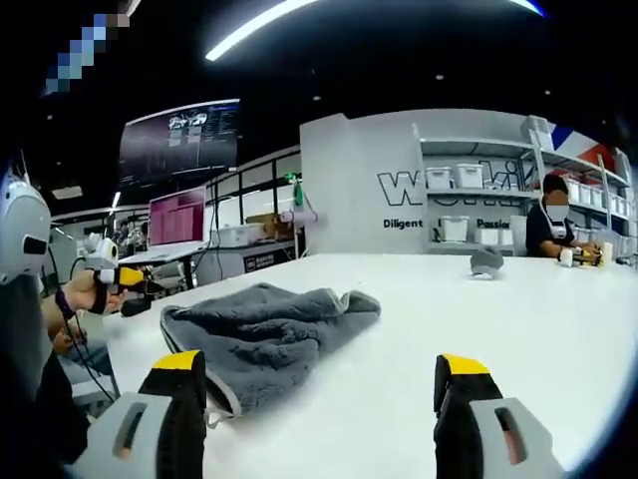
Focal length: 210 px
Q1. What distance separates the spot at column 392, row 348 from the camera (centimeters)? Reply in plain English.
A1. The camera is separated from the spot at column 392, row 348 by 26.3 cm.

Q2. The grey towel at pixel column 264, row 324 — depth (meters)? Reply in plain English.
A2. The grey towel at pixel column 264, row 324 sits 0.247 m from the camera.

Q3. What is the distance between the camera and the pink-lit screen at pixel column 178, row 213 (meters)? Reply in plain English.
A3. The pink-lit screen at pixel column 178, row 213 has a depth from the camera of 0.714 m.

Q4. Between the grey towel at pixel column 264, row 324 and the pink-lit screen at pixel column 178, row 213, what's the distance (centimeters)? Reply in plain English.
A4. The distance separating the grey towel at pixel column 264, row 324 and the pink-lit screen at pixel column 178, row 213 is roughly 74.5 cm.

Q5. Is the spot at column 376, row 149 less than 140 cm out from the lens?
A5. No

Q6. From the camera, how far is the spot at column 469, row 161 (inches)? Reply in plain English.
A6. The spot at column 469, row 161 has a depth from the camera of 77.0 in.

